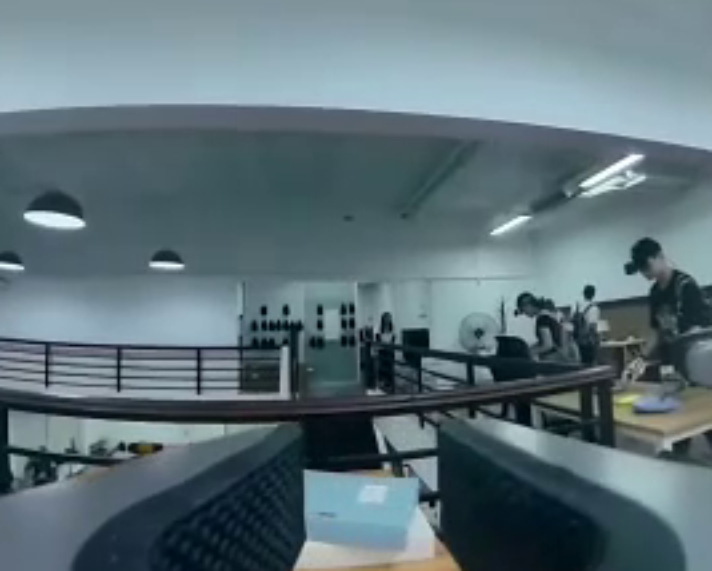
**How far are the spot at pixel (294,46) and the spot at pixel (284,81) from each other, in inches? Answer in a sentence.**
As the crow flies, the spot at pixel (294,46) to the spot at pixel (284,81) is 7.5 inches.

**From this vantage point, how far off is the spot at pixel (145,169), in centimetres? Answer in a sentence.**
From the lens, the spot at pixel (145,169) is about 493.9 centimetres away.

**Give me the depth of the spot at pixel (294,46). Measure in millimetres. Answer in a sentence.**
Along the camera's viewing axis, the spot at pixel (294,46) is 1530 millimetres out.

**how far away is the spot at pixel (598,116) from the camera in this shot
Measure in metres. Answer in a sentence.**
The spot at pixel (598,116) has a depth from the camera of 1.742 metres.

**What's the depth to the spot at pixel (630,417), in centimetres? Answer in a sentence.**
The camera is separated from the spot at pixel (630,417) by 162.2 centimetres.

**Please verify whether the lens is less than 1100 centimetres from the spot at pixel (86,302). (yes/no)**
Yes.

